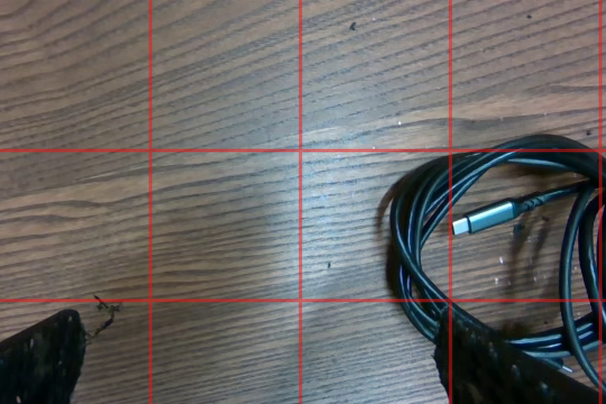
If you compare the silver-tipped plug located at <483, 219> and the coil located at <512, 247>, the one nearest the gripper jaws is the silver-tipped plug.
